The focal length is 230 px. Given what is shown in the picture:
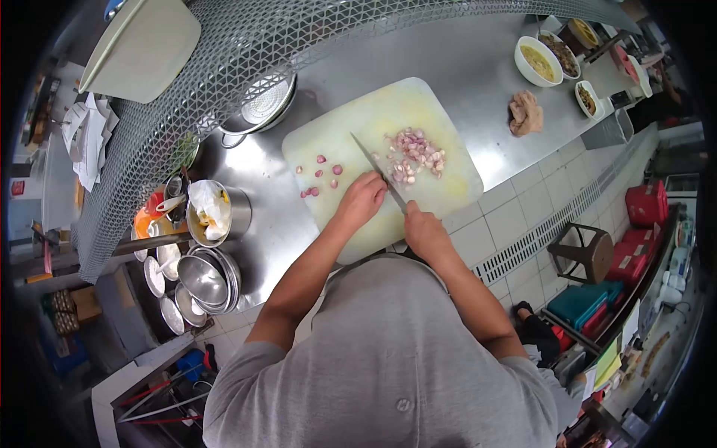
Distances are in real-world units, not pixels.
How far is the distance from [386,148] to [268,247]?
37.9 cm

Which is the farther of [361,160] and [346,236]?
[361,160]

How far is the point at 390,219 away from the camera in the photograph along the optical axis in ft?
1.619

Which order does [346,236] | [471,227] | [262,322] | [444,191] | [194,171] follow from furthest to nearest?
[471,227], [194,171], [444,191], [346,236], [262,322]

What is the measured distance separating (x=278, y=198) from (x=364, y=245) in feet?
0.803

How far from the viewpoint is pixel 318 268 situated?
16.38 inches

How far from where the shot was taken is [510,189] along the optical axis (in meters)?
1.286

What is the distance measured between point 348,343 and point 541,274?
1713 millimetres

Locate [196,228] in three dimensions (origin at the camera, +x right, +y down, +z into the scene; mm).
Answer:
(-435, 18, 485)

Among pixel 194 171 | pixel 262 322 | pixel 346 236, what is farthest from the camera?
pixel 194 171

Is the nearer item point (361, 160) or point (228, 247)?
point (361, 160)

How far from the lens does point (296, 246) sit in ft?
1.797

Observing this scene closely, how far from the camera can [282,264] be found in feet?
1.818

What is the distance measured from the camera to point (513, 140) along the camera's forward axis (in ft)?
1.641

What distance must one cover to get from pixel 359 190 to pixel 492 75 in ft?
1.805

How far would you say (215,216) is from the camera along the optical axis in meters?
0.466

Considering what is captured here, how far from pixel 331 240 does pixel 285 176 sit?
22.1 cm

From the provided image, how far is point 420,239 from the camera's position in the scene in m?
0.394

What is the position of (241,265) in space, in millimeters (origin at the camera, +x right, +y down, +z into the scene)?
(-338, 122, 567)

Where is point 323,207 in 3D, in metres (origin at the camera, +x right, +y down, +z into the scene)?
(-0.088, -0.030, 0.507)

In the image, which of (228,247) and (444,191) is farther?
(228,247)

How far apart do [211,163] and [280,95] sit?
0.285 meters

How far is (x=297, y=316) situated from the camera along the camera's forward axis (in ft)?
1.269
